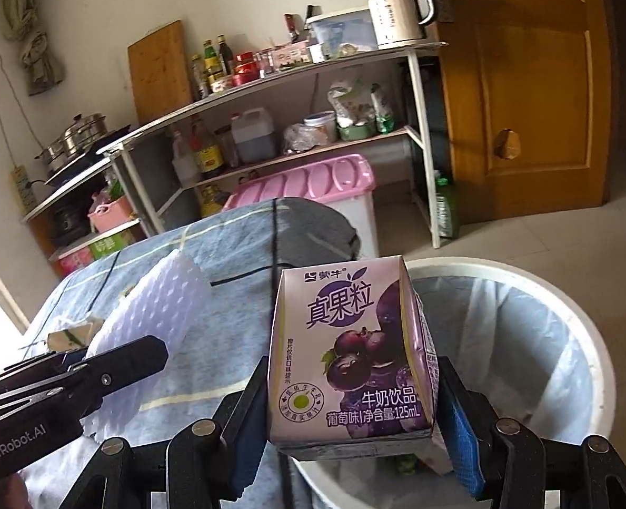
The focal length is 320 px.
The camera is separated from the point at (464, 157) by 1.067 m.
The depth at the point at (539, 185) is 1.060 m.
Of the point at (346, 431) and the point at (228, 129), the camera is closer to the point at (346, 431).
The estimated depth of the point at (197, 77) from the camera is 1.198 m.
From the point at (539, 185) to the point at (197, 77) it is 1.501 m.
Relative to the camera, the point at (419, 246) sits at a depth of 1.177 m.
